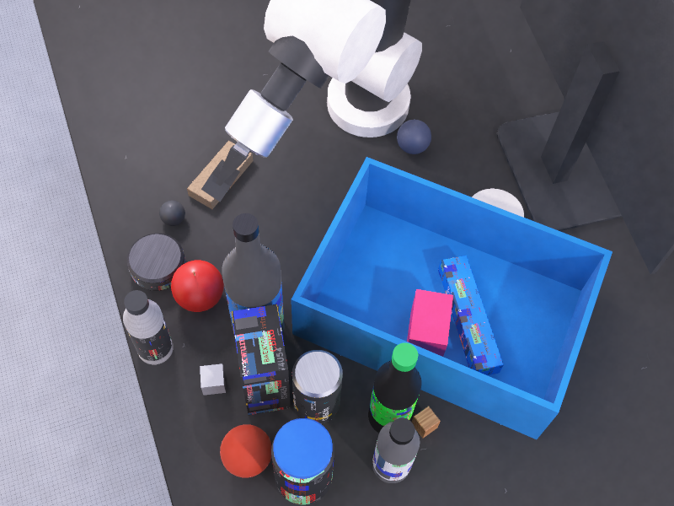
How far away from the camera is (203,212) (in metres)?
1.357

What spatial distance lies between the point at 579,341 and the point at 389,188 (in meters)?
0.363

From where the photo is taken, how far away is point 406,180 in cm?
126.3

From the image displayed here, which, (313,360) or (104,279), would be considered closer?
(313,360)

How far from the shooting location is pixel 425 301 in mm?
1212

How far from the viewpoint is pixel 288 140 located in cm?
143.0

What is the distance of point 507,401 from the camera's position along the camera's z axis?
1128mm

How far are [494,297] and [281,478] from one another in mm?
447

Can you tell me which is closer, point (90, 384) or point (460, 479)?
point (460, 479)

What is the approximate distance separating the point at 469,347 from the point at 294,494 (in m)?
0.327

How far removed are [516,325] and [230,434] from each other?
1.496 feet

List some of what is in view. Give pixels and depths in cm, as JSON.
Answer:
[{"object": "bottle", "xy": [251, 271], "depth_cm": 106.0}, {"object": "block", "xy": [425, 422], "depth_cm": 116.9}, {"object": "can", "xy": [317, 385], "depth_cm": 109.7}]

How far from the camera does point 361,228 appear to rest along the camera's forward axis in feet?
4.424

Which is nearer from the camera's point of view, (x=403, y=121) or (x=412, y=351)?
(x=412, y=351)

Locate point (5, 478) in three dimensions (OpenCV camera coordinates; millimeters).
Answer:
(-710, 483, 1823)

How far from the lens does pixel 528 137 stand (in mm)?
1435

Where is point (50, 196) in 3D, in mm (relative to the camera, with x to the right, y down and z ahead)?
(-729, -145, 2164)

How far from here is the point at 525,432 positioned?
1191mm
